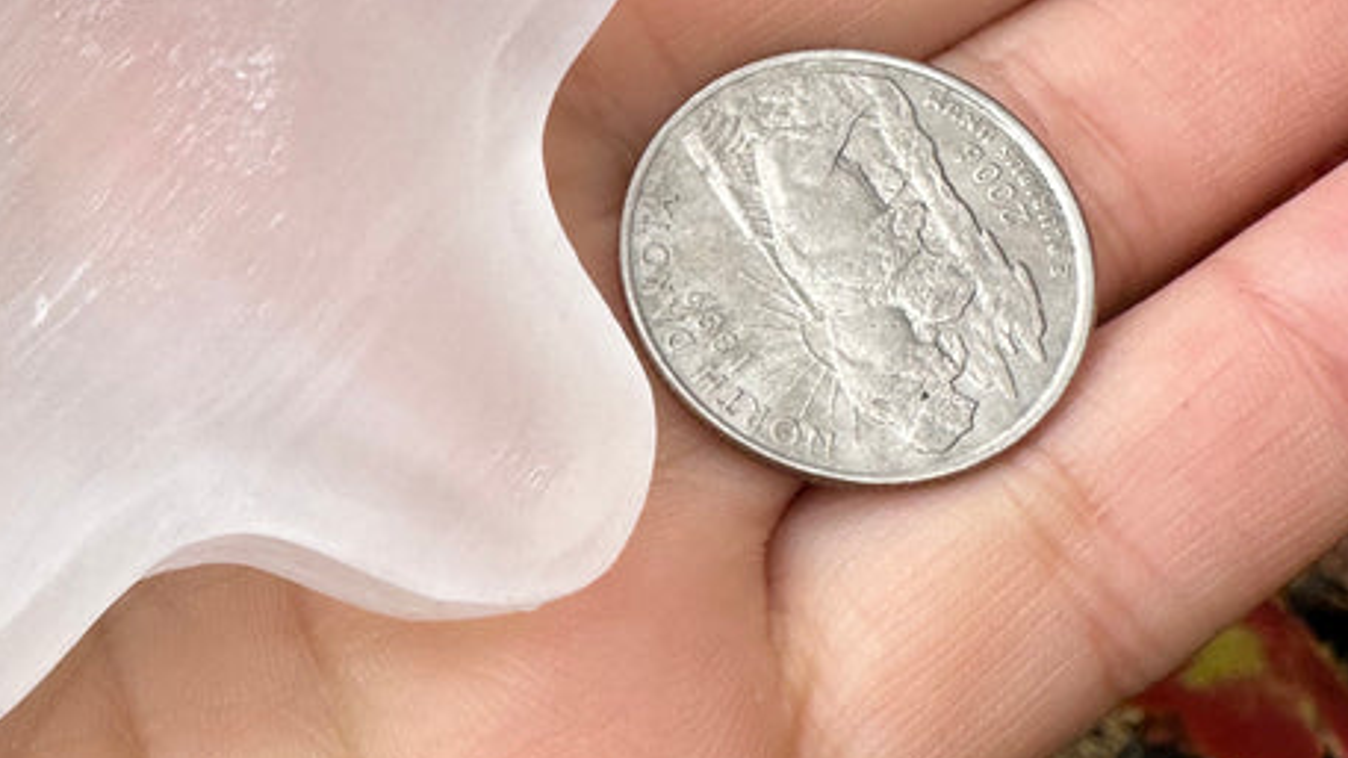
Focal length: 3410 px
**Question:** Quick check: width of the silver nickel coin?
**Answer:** 2.4 cm

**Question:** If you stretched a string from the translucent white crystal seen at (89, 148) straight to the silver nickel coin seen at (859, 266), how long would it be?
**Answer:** 4.1 cm

